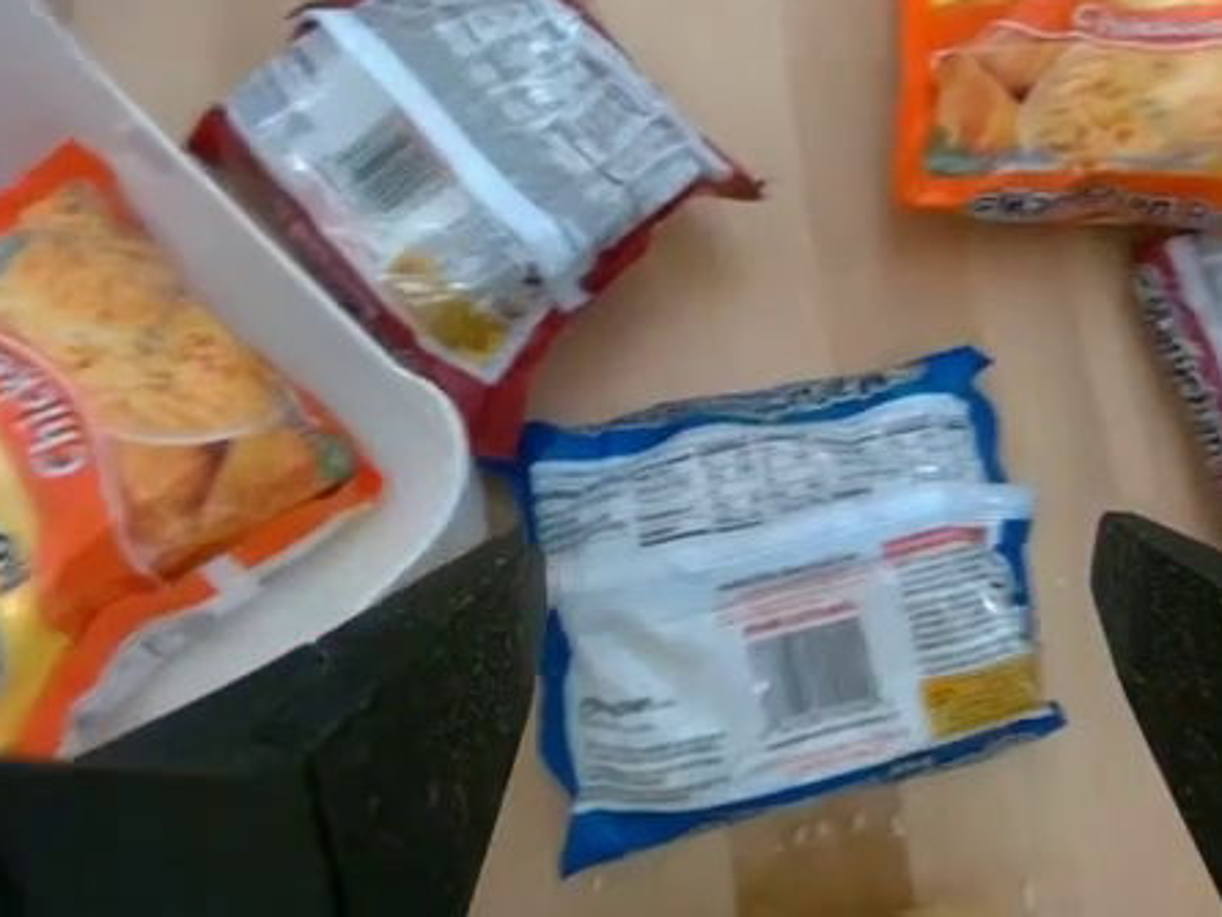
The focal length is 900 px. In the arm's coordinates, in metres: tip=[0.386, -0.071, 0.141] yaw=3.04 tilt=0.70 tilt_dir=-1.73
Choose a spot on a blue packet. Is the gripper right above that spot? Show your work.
Blue packet: pixel (789, 627)
Spot straight below the gripper: (750, 653)
Gap right in the picture ≈ 0.009 m
Gap up in the picture ≈ 0.007 m
Picture right, in the arm's axes = (cos(yaw), sin(yaw)) = (cos(3.04), sin(3.04)) = (-0.995, 0.101)
Picture up, in the arm's axes = (-sin(yaw), cos(yaw)) = (-0.101, -0.995)
Move = gap right × picture right + gap up × picture up = 0.009 × (-0.995, 0.101) + 0.007 × (-0.101, -0.995) = (-0.010, -0.006) m
New position = tip + move = (0.386, -0.071) + (-0.010, -0.006) = (0.376, -0.077) m
Length of the move = √((-0.010)² + (-0.006)²) = 0.012 m
Lined up (within 0.02 m)? 0.012 < 0.02, so yes
